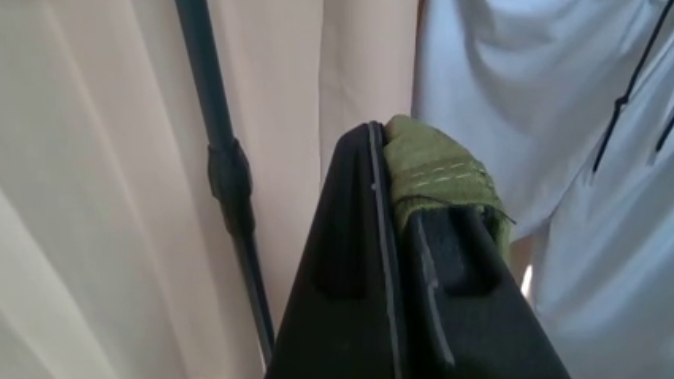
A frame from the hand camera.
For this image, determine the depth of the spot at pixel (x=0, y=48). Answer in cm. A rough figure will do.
~47 cm

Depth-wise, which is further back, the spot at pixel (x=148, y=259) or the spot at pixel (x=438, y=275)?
the spot at pixel (x=148, y=259)

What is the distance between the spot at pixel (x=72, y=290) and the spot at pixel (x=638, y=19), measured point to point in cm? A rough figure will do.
~70 cm

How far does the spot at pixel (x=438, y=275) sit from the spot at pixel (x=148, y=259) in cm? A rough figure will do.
~75 cm

